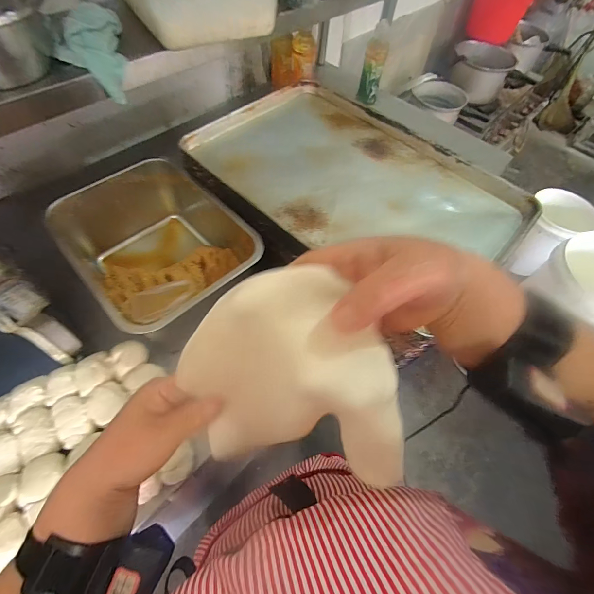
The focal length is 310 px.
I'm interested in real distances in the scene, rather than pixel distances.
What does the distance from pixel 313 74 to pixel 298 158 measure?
0.778 m

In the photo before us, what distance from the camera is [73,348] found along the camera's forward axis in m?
0.521

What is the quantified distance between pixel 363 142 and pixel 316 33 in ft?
2.381

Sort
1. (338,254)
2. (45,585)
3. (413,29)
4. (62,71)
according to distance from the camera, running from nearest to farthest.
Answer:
(338,254), (45,585), (62,71), (413,29)

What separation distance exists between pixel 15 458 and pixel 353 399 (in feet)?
1.770

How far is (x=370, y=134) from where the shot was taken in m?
0.685

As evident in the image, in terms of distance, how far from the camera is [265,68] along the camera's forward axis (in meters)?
1.067

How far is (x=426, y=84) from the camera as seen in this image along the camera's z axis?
5.023 feet

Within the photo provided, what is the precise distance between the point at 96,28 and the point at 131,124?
38.0 cm

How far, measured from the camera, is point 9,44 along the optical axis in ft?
1.515

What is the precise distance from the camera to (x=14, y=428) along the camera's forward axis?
0.463 m

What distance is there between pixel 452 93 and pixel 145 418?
190.0 cm

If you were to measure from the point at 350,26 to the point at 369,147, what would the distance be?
0.931 meters

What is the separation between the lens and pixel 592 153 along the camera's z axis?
2.057 m

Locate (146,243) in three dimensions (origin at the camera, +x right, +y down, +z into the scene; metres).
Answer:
(-0.342, -0.121, 0.705)

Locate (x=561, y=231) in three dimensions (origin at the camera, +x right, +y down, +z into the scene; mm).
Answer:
(1201, -299, 1410)

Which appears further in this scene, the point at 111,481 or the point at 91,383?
the point at 91,383

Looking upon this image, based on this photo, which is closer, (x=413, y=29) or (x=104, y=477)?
(x=104, y=477)

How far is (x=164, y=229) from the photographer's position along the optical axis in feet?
2.403

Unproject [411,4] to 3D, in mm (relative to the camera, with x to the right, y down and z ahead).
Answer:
(547, -1392, 1479)

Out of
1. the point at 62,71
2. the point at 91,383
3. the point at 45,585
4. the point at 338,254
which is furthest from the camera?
the point at 62,71

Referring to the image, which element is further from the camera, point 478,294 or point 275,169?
point 275,169

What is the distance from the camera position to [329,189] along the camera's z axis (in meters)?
0.582
